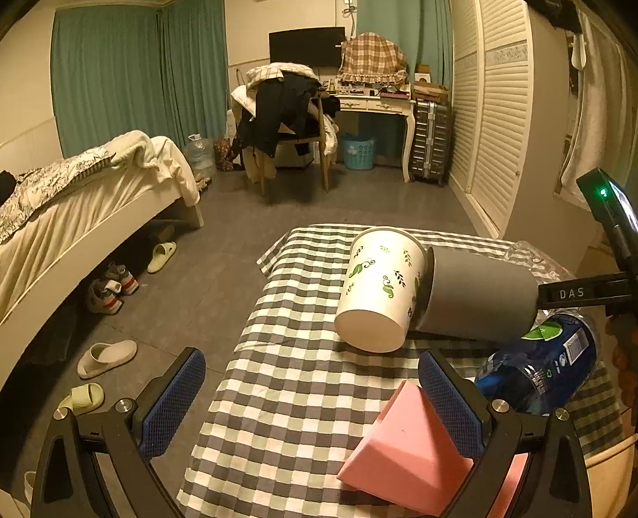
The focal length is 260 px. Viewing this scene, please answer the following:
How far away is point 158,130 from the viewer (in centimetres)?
252.8

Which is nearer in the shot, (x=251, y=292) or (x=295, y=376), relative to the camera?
(x=295, y=376)

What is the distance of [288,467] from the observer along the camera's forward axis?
0.392ft

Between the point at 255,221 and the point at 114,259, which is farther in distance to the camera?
the point at 255,221

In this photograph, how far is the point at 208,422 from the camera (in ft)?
0.464

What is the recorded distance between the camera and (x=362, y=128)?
7.310 feet

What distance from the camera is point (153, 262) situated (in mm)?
1151

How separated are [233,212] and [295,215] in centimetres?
42.8

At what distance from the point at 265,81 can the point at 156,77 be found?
93.19 inches

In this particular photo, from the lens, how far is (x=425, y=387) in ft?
0.320

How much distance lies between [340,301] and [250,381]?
0.089 metres

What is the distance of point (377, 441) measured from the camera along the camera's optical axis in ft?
0.280

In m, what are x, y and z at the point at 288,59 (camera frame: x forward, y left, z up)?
(1.972, 0.270, 1.956)

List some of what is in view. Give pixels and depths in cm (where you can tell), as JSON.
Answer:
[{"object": "grey cylinder", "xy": [477, 300], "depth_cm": 15.9}, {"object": "bed", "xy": [67, 215]}, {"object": "glass", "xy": [528, 257]}, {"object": "white leaf-print cup", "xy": [379, 295], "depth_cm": 16.6}, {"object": "wardrobe", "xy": [498, 113], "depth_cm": 104.3}, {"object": "pink wedge", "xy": [410, 452], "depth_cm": 8.0}]

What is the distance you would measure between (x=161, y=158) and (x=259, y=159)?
753 millimetres

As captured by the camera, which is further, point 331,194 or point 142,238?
point 331,194

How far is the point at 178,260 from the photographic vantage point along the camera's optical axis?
3.937 feet

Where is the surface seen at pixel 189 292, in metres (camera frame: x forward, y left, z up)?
(1.004, 0.552, -0.137)
